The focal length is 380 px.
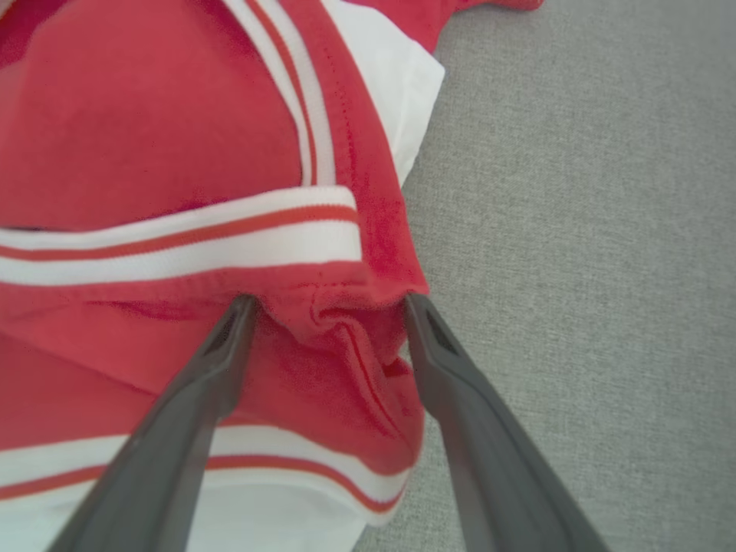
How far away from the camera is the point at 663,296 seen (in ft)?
0.54

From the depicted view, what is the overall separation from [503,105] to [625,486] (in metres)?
0.17

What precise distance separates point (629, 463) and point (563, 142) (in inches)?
5.34

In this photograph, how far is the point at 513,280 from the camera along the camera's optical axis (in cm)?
15.9

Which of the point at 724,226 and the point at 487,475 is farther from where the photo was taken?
the point at 724,226

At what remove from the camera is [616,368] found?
0.516 ft

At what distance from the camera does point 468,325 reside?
0.15 m

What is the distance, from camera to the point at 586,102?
7.19 inches

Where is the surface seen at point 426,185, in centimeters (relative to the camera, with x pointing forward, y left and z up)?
(16.3, -2.5, 3.9)

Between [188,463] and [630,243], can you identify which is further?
[630,243]

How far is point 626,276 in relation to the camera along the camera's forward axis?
165 millimetres

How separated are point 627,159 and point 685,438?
119 mm

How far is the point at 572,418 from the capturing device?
0.15 meters

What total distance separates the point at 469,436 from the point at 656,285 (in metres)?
0.14

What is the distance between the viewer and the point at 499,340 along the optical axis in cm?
15.4

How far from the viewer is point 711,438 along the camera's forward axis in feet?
0.52

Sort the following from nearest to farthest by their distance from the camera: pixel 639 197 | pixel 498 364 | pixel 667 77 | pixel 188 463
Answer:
pixel 188 463 < pixel 498 364 < pixel 639 197 < pixel 667 77

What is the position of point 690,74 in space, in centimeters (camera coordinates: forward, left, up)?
(19.7, -16.5, 10.3)

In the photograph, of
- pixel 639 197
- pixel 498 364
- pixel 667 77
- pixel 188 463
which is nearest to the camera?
pixel 188 463

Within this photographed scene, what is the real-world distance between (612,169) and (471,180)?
0.07 metres

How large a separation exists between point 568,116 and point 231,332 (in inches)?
7.05

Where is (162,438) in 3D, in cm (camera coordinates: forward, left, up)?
(6.1, 3.5, -2.8)

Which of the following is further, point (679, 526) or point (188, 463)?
point (679, 526)
